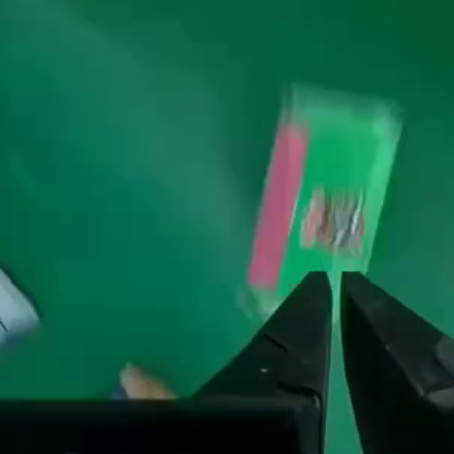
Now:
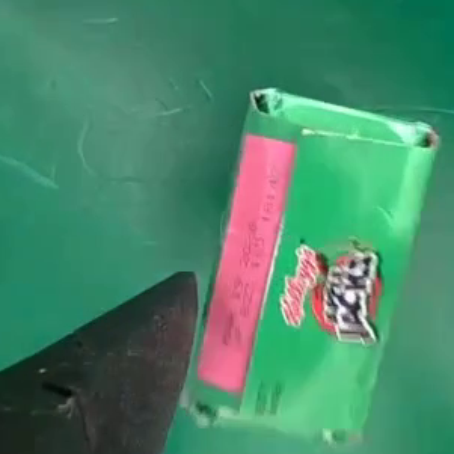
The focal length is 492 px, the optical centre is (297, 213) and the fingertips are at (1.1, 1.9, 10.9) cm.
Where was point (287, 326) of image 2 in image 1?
[302, 249]
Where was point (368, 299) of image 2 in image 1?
[356, 232]
